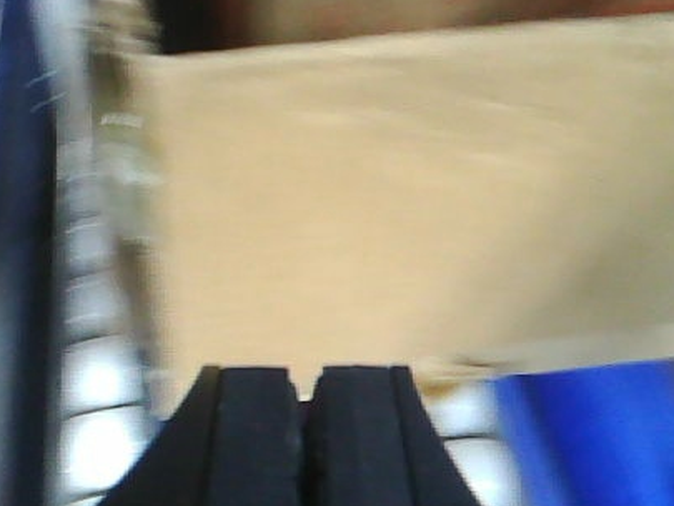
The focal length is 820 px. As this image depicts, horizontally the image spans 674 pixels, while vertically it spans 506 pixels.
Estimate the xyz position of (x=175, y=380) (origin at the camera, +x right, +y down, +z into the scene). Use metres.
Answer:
(-0.057, 0.045, 0.291)

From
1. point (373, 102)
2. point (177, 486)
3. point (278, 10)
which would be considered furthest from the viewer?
point (278, 10)

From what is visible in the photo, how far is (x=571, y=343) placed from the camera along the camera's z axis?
0.33m

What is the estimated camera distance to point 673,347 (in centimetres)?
34.8

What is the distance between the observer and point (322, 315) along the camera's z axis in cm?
28.4

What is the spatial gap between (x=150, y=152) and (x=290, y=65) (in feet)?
0.14

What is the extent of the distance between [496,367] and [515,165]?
113 millimetres

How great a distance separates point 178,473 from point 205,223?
0.508 feet

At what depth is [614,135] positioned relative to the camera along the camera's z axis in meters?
0.25

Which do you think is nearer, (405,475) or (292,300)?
(405,475)

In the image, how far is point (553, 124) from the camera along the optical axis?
0.24 meters

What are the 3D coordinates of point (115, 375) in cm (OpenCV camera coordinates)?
(-10.1, 5.5, 37.5)

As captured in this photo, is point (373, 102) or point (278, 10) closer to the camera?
point (373, 102)

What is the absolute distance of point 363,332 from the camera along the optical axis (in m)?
0.30

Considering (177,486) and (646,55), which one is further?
(646,55)

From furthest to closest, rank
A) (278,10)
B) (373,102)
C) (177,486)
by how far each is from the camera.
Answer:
(278,10), (373,102), (177,486)

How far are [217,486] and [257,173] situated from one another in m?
0.15

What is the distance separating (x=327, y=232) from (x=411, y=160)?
0.117 ft

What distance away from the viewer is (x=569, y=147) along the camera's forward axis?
246mm

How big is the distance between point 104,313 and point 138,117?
0.683 ft

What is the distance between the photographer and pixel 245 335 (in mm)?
283

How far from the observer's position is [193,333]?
27.6cm

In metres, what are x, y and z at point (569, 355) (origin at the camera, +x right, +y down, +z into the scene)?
(0.091, 0.040, 0.336)
